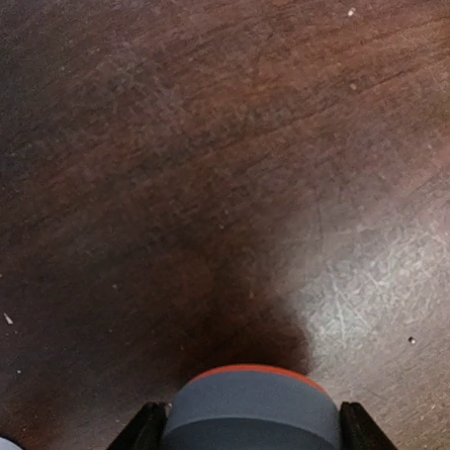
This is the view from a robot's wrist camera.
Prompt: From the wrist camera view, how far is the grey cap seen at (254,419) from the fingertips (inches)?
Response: 1.1

